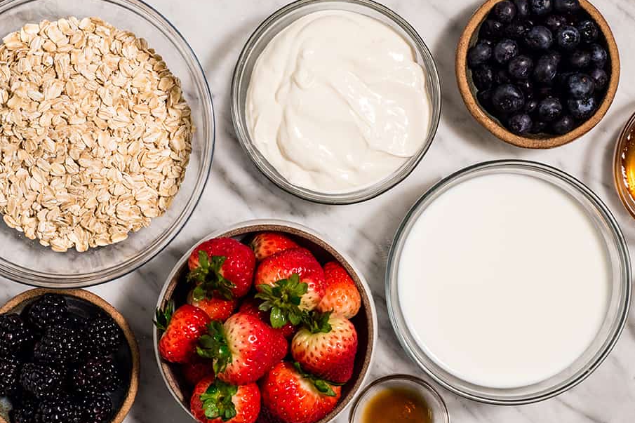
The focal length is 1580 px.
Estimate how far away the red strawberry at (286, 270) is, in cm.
82.8
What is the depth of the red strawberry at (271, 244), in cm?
85.4
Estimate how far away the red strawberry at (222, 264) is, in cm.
82.9
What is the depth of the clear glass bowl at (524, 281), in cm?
88.8
